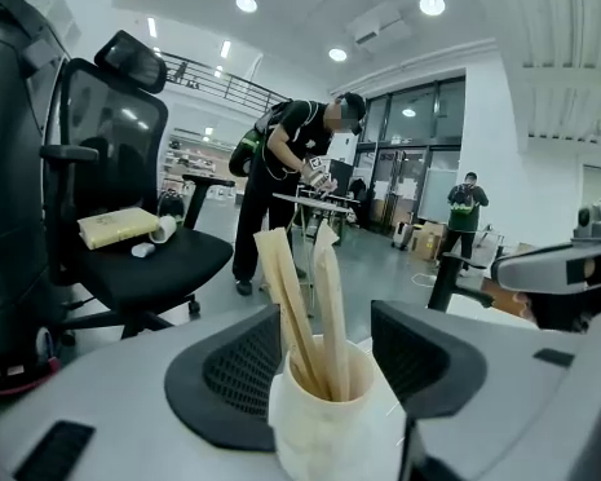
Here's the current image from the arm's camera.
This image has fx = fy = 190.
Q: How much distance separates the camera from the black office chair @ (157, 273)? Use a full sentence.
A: The camera is separated from the black office chair @ (157, 273) by 0.46 meters.
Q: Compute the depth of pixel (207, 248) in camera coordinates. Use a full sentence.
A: Pixel (207, 248) has a depth from the camera of 0.69 meters.
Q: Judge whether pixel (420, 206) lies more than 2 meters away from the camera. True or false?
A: true
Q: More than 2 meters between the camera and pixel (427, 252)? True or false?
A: true
